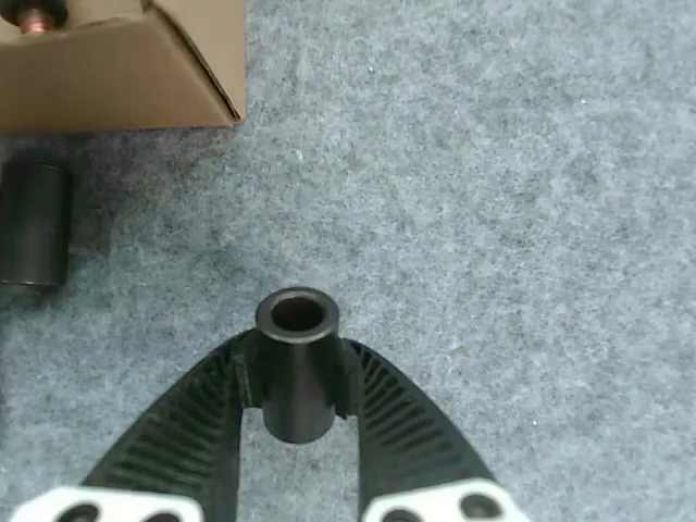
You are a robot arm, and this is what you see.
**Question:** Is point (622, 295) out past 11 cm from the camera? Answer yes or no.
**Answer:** yes

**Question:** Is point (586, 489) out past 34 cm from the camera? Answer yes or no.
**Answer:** no

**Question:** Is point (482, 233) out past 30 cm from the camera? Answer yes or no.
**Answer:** no

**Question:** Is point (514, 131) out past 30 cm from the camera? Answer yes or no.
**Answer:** no

